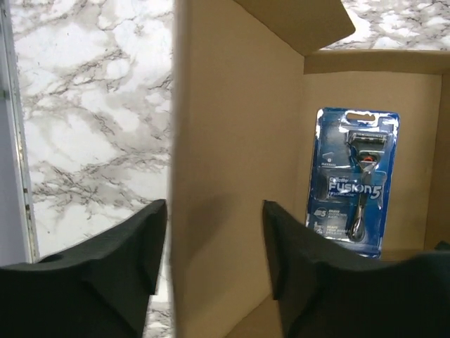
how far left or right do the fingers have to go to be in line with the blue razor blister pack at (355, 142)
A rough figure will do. Right by 18 cm.
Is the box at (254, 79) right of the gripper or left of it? Right.
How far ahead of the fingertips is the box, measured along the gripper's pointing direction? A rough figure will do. 12 cm.
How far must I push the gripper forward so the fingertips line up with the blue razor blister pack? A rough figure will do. 18 cm.
